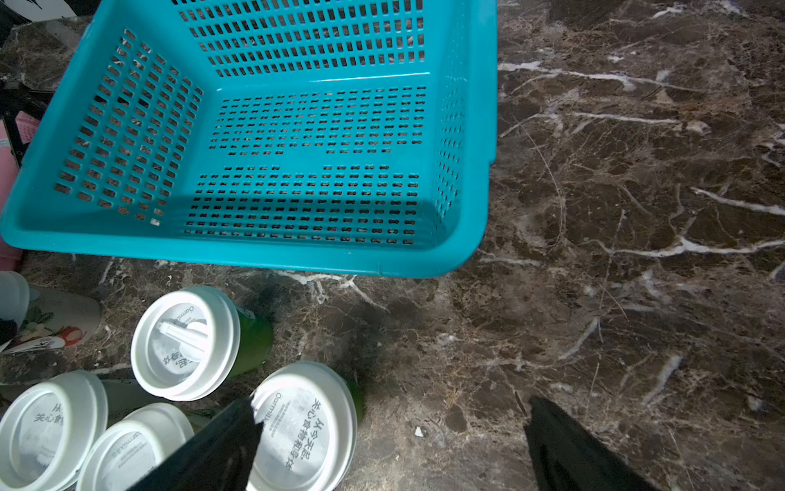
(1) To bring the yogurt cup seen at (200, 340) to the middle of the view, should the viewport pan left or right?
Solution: left
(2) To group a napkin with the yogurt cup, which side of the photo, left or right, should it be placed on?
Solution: left
